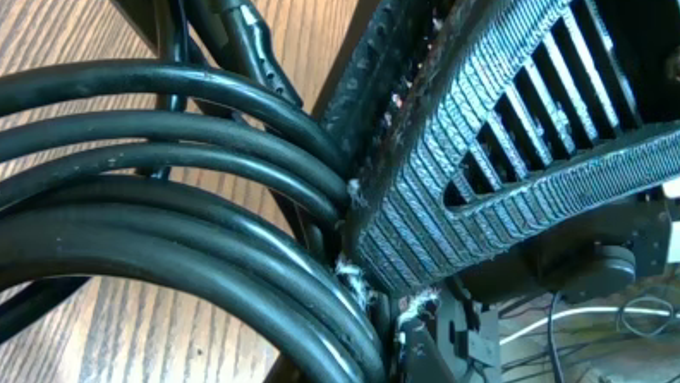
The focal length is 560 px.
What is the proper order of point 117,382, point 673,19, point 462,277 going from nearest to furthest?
point 673,19 → point 117,382 → point 462,277

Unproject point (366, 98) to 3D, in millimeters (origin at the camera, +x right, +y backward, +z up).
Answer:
(5, -104, 17)

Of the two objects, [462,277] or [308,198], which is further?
[462,277]

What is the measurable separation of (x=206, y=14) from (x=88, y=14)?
0.238 metres

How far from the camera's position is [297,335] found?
7.1 cm

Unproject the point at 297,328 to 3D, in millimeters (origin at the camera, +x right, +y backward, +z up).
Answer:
(-5, -72, -17)

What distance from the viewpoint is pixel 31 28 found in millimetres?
268

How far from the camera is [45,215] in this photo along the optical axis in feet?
0.261

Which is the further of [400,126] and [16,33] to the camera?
[16,33]

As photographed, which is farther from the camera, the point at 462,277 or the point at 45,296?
the point at 462,277

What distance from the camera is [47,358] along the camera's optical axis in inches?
9.06

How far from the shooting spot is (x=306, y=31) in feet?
1.355

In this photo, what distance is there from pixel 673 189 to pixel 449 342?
0.157 m

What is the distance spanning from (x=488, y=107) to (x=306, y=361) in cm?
4.3

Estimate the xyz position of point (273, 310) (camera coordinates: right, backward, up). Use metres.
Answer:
(-0.008, -0.072, -0.015)

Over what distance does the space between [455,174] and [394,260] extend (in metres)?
0.016

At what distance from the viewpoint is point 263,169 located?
8.8 cm

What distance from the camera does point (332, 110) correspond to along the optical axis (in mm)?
102

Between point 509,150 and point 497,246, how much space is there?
0.016m

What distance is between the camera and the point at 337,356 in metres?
0.074

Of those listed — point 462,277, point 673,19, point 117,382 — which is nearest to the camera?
point 673,19

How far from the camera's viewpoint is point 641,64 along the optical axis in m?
0.085

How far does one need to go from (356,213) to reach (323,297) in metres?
0.015
